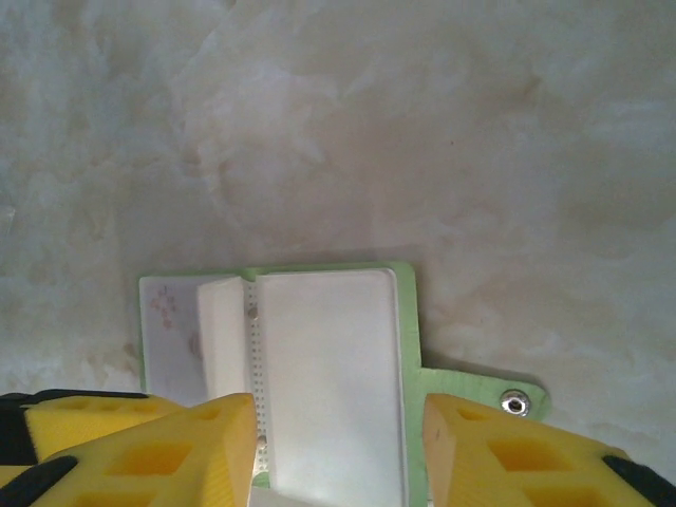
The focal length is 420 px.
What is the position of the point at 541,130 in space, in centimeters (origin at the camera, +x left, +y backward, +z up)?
(-6.9, -14.1, 4.4)

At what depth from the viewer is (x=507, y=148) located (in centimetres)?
14.6

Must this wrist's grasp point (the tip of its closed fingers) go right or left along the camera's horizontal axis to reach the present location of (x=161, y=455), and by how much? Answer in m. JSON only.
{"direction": "left", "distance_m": 0.031}

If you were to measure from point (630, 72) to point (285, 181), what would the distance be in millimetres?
131

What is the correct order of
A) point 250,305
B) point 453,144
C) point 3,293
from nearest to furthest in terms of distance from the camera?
1. point 453,144
2. point 250,305
3. point 3,293

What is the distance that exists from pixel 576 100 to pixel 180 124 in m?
0.179

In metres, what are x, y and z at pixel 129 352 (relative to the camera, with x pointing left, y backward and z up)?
(0.120, -0.238, -0.054)

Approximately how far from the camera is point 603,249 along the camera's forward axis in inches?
5.28

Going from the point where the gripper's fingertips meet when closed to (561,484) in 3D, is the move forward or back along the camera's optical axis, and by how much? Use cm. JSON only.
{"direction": "back", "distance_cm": 3.6}

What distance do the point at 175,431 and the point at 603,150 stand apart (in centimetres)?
14.5

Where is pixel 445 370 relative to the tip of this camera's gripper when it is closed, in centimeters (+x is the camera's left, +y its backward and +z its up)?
(-4.0, -6.5, -0.8)

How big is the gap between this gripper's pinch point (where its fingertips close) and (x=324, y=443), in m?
0.101

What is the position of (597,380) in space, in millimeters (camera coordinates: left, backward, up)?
(-86, -136, -41)

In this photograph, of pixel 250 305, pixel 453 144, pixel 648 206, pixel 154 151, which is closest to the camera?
pixel 648 206

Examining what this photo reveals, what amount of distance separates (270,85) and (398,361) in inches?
5.28

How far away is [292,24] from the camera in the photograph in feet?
0.598

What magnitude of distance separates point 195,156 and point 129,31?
89 mm

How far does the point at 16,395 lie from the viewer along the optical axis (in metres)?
0.149

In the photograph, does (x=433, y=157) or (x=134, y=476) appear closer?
(x=134, y=476)

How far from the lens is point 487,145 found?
149 mm

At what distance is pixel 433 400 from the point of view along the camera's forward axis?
3.38 inches

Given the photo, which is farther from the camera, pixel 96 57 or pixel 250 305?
pixel 96 57

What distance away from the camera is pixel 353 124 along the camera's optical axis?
0.562ft

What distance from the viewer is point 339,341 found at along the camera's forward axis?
0.177 m

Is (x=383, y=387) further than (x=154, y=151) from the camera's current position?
No

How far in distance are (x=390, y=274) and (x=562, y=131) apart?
0.078 metres

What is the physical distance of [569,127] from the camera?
0.137 metres
